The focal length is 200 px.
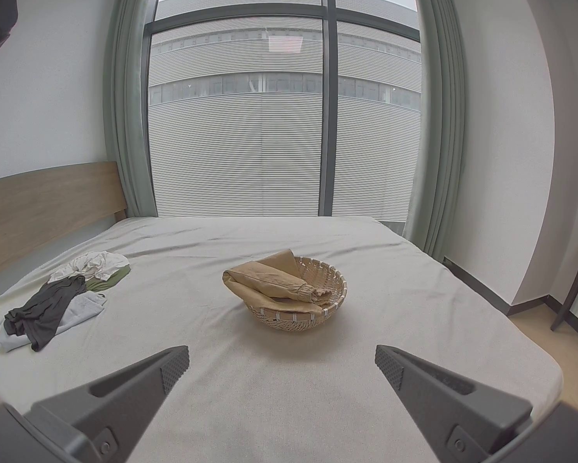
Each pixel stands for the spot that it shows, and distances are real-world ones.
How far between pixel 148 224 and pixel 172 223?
181mm

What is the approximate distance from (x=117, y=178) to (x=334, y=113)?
5.517 ft

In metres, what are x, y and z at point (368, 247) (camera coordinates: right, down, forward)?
(0.381, 0.073, 0.931)

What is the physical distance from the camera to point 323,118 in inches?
54.08

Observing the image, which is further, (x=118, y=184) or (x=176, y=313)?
(x=118, y=184)

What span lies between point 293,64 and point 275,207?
3.620 ft

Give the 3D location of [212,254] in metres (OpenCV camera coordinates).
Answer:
(-0.322, 0.095, 0.806)

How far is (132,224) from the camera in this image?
1199 millimetres

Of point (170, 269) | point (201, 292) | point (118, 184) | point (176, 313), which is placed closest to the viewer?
point (176, 313)

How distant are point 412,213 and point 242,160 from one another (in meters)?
1.367

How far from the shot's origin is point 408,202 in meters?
1.495

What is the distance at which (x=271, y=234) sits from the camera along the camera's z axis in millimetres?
1067

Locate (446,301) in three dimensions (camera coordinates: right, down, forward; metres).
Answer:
(0.503, 0.211, 0.521)

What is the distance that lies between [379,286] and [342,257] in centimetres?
22.2

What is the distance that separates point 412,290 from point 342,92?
4.427 feet

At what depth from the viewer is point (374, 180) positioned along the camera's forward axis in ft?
4.737

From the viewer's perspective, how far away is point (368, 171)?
4.669 ft

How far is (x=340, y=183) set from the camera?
4.759ft

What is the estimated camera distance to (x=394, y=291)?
0.588 meters

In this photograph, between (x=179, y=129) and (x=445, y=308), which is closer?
(x=445, y=308)

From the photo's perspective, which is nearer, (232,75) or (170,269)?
(170,269)

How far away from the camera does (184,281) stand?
0.615 metres

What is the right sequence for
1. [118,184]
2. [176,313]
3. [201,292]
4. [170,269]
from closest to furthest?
[176,313] < [201,292] < [170,269] < [118,184]
